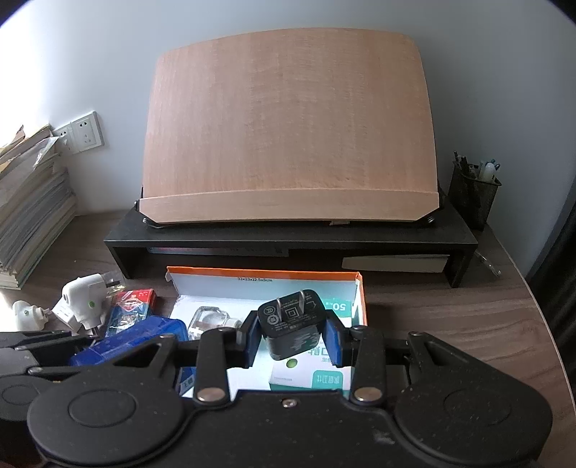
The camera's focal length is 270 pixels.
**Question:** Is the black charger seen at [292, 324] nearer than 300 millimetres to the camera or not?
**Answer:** yes

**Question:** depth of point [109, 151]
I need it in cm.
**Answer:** 45.2 centimetres

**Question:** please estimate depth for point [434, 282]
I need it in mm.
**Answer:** 318 millimetres

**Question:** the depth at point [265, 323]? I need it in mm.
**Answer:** 123 millimetres

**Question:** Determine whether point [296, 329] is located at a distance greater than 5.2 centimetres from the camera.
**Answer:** yes

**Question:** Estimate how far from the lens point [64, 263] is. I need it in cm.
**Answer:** 40.5 centimetres

